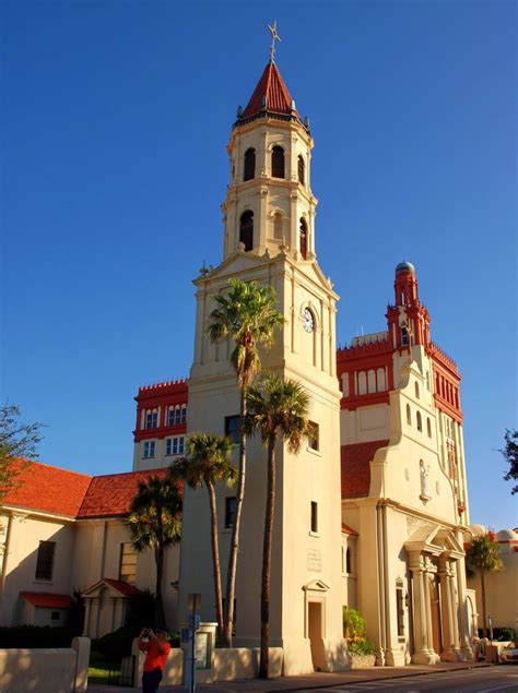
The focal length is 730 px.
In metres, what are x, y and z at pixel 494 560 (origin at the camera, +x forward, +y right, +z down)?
(59.03, 19.16, 17.42)

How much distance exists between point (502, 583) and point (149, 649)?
2068 inches

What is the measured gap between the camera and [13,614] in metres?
36.3

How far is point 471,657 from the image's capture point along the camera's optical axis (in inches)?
1753

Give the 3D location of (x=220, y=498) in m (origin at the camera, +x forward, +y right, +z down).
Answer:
(32.12, -1.72, 6.72)

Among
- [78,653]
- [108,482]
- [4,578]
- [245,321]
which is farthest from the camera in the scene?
[108,482]

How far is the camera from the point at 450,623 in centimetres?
4266

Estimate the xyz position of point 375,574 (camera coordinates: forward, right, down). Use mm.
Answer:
(37000, 5934, 11644)

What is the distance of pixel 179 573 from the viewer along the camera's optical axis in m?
32.5

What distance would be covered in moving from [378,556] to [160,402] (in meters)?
45.2

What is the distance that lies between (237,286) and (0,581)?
62.4 ft

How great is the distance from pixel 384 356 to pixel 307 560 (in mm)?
38812

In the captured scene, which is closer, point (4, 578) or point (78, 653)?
point (78, 653)

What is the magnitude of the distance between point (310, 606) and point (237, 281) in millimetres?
14712

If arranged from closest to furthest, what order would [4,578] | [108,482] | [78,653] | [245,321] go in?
1. [78,653]
2. [245,321]
3. [4,578]
4. [108,482]

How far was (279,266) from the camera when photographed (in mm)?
34375

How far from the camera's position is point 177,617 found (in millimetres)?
33656

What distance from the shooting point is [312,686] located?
23.5 metres

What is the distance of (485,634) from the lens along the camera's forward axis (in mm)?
57031

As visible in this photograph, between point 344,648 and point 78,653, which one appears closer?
point 78,653

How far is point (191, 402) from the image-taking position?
114ft

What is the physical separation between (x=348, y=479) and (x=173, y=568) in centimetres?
1071

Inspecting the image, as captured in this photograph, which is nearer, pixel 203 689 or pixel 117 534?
pixel 203 689
